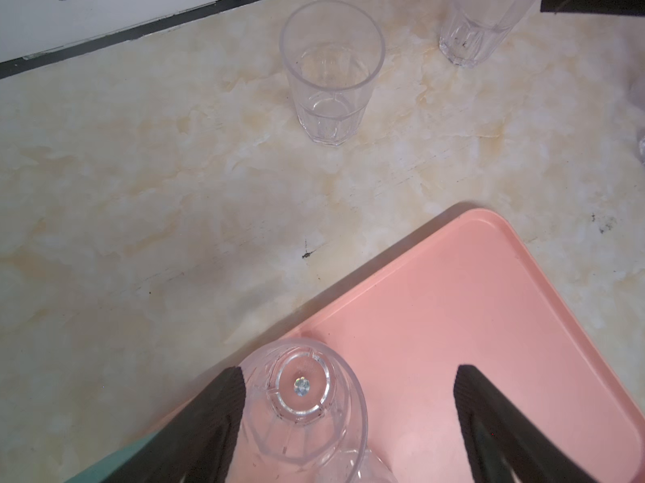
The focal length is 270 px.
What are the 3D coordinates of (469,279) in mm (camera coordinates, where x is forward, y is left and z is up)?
(254, -145, -35)

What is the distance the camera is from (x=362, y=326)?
0.812ft

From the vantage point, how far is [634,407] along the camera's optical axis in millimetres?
222

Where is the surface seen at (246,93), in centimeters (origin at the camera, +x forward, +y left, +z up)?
(30.0, 8.1, 15.3)

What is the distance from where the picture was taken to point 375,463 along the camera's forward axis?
0.743 feet

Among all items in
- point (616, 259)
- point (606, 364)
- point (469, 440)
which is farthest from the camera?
point (616, 259)

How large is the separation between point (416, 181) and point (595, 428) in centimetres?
26.6

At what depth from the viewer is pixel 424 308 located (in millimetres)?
250

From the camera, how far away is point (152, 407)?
24.0 cm

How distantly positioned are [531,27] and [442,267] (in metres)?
0.335

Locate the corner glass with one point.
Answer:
(303, 395)

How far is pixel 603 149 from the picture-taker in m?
0.285

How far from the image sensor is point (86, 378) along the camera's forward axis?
0.806 feet

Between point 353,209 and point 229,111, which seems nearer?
point 353,209

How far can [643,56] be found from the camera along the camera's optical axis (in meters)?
0.312

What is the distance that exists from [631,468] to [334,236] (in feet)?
1.067

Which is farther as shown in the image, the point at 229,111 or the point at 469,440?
the point at 229,111

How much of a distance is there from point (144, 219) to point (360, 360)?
0.770ft
